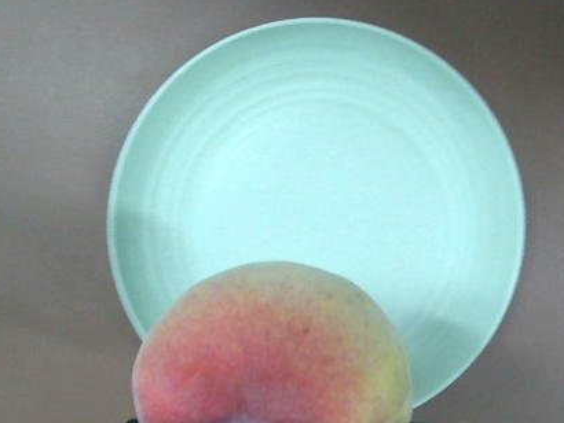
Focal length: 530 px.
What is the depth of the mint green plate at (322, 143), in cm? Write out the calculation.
True span ≈ 22.9 cm
Edge pixels: (123, 148), (523, 246)
Span in pixels = √((523 - 123)² + (246 - 148)²) = 412 px
Depth = focal length × true span / span in pixels = 530 × 22.9 / 412 = 29.5 cm
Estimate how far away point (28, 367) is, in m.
0.32
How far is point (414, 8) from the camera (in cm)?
31.0
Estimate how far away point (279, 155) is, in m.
0.31
